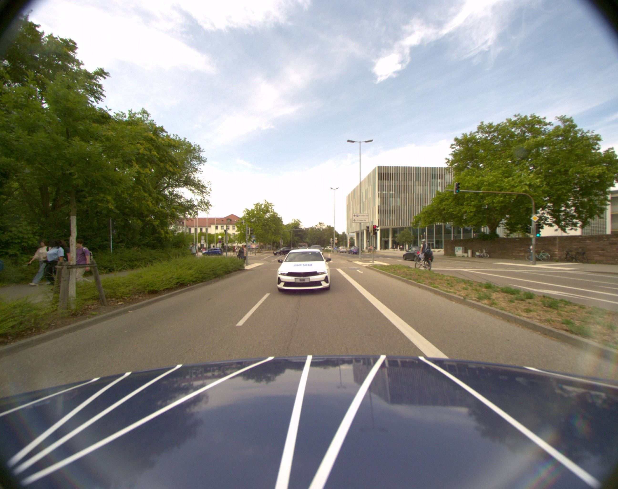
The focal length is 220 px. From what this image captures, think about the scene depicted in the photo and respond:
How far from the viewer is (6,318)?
138 inches

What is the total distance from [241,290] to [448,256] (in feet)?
106

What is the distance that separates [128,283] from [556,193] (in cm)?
3206

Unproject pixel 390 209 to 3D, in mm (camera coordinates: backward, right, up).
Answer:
(-71976, 26704, 12226)

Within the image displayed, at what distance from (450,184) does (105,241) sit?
3263 cm

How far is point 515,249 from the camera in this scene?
2253cm

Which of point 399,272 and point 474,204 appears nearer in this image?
point 399,272

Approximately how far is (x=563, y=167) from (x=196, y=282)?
30635mm

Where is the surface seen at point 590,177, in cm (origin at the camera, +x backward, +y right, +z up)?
(-1835, 2369, 589)

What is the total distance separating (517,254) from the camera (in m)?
22.3

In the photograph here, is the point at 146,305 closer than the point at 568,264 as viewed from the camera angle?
Yes

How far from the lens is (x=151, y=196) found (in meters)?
16.3

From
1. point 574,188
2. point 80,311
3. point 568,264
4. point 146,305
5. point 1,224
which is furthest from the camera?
point 574,188

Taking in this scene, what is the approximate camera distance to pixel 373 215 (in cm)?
7576

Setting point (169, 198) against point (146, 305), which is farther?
point (169, 198)

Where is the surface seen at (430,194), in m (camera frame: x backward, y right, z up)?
(-72.59, 40.27, 17.66)

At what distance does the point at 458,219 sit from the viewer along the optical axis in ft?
82.3

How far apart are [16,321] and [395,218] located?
7676cm

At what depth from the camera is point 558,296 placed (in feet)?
22.5

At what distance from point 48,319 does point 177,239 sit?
19.0 m

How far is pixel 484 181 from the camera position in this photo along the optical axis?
68.2 ft

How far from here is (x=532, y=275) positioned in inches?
470

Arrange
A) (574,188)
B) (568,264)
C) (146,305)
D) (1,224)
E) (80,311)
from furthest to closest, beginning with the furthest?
(574,188) → (568,264) → (1,224) → (146,305) → (80,311)
